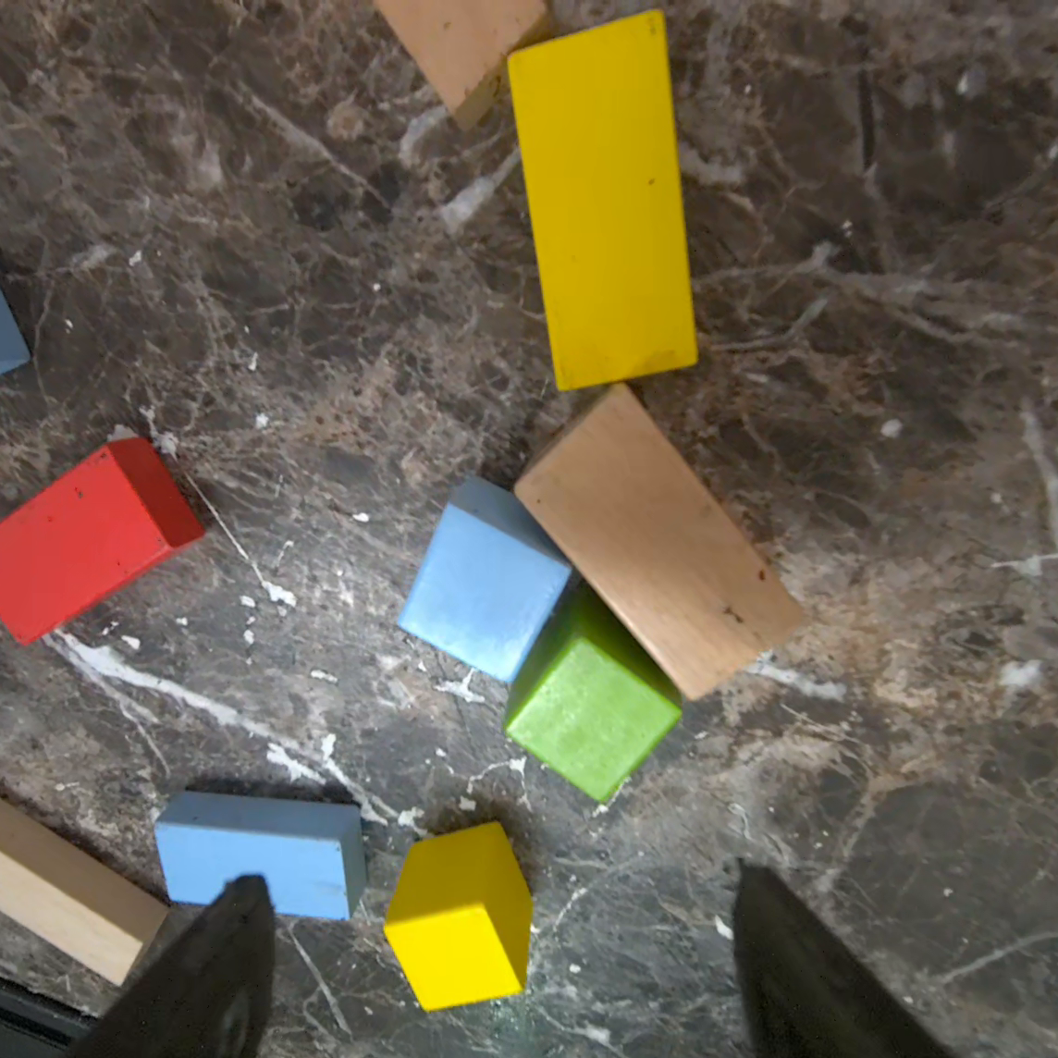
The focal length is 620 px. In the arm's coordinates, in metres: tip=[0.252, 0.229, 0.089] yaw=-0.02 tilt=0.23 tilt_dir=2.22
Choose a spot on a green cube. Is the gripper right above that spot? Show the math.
Green cube: pixel (585, 706)
Spot straight below the gripper: (536, 725)
Offset right in the picture ≈ 0.011 m
Offset up in the picture ≈ 0.005 m
Picture right, in the arm's axes = (cos(yaw), sin(yaw)) = (cos(-0.02), sin(-0.02)) = (1.000, -0.020)
Picture up, in the arm's axes = (-sin(yaw), cos(yaw)) = (0.020, 1.000)
Move = offset right × picture right + offset up × picture up = 0.011 × (1.000, -0.020) + 0.005 × (0.020, 1.000) = (0.011, 0.005) m
Goal = tip + move = (0.252, 0.229) + (0.011, 0.005) = (0.263, 0.234) m
Distance to move = √(0.011² + 0.005²) = 0.012 m
Lined up (within 0.02 m)? 0.012 < 0.02, so yes
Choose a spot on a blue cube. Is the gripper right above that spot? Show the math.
Blue cube: pixel (485, 582)
Spot straight below the gripper: (536, 725)
Offset right in the picture ≈ -0.012 m
Offset up in the picture ≈ 0.032 m
Picture right, in the arm's axes = (cos(yaw), sin(yaw)) = (cos(-0.02), sin(-0.02)) = (1.000, -0.020)
Picture up, in the arm's axes = (-sin(yaw), cos(yaw)) = (0.020, 1.000)
Move = offset right × picture right + offset up × picture up = -0.012 × (1.000, -0.020) + 0.032 × (0.020, 1.000) = (-0.011, 0.032) m
Goal = tip + move = (0.252, 0.229) + (-0.011, 0.032) = (0.241, 0.261) m
Distance to move = √((-0.011)² + 0.032²) = 0.034 m
Lined up (within 0.02 m)? 0.034 ≥ 0.02, so no
